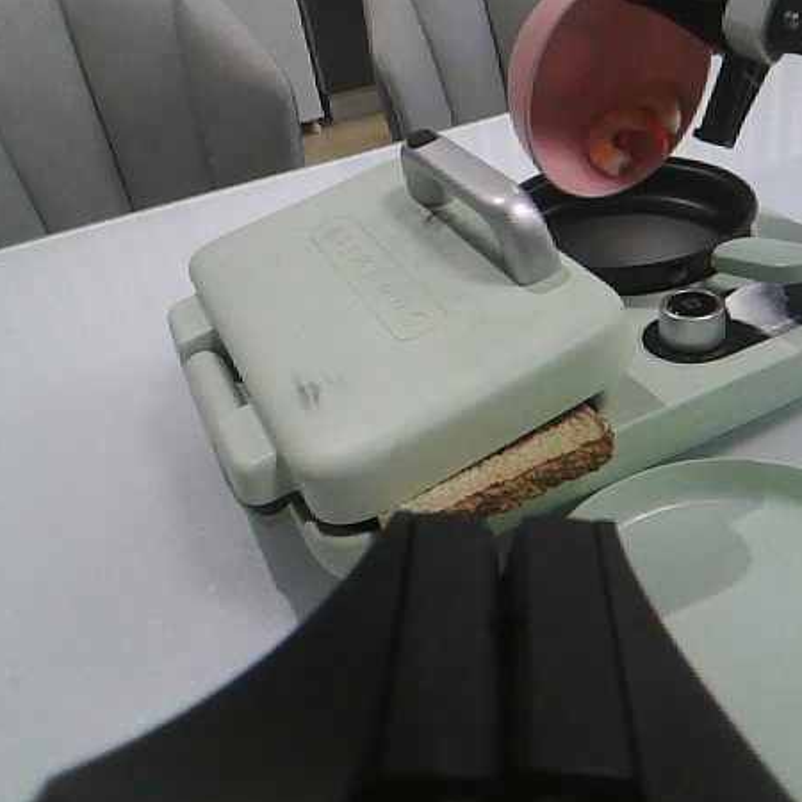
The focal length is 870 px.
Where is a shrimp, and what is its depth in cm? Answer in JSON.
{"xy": [633, 134], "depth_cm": 54.1}
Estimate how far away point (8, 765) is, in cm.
36.7
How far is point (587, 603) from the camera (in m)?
0.094
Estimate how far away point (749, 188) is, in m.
0.557
